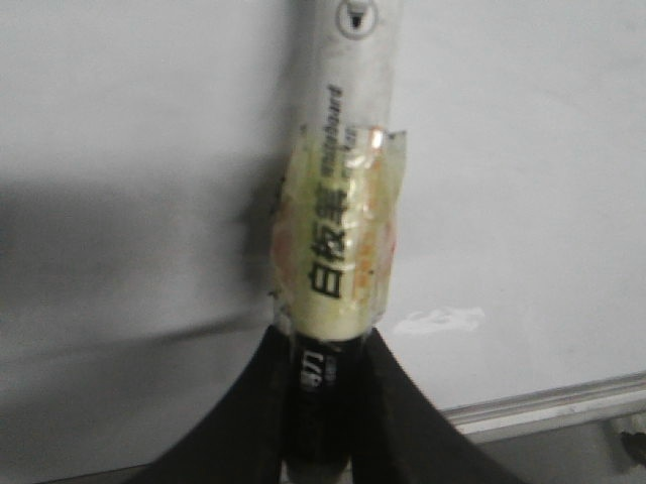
Q1. Can you see a whiteboard marker? Answer yes or no.
A1. yes

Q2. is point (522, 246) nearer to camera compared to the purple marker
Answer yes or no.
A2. not in frame

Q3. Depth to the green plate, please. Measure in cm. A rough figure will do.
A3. not visible

